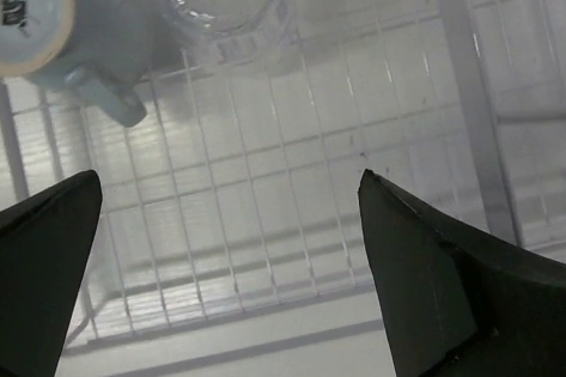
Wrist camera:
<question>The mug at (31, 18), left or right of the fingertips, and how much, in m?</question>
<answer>0.104 to the left</answer>
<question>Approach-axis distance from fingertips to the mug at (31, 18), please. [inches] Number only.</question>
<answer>4.4</answer>
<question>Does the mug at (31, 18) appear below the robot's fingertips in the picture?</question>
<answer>no</answer>
